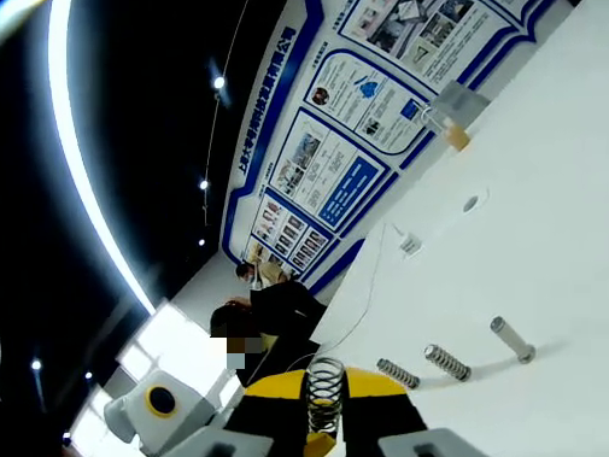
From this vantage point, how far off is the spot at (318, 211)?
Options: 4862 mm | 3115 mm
3115 mm
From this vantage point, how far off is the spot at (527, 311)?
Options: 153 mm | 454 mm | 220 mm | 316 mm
153 mm
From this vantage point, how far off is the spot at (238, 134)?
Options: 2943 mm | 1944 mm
2943 mm
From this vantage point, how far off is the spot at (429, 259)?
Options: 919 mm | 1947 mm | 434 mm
434 mm
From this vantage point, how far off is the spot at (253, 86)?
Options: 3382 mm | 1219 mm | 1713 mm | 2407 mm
2407 mm
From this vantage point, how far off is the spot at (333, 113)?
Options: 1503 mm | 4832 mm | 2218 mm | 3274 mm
2218 mm
